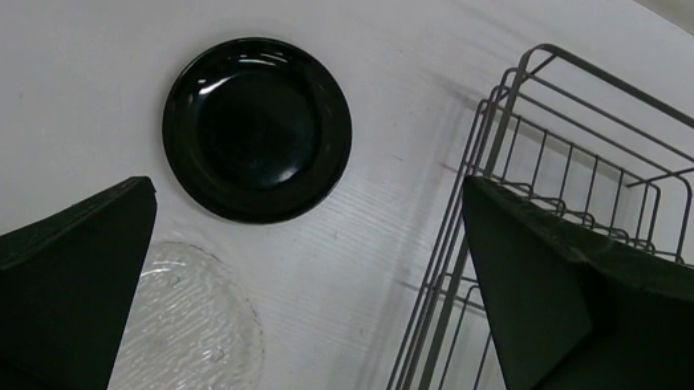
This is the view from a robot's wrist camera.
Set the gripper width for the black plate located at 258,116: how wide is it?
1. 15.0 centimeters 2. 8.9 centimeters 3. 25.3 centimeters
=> 1
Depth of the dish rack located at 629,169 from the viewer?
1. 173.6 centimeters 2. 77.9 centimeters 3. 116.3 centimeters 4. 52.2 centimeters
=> 4
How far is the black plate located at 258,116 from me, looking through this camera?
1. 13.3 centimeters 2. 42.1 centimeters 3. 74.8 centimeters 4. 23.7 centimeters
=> 2
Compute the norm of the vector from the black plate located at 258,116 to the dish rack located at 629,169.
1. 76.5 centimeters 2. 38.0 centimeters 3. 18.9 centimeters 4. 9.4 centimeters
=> 2
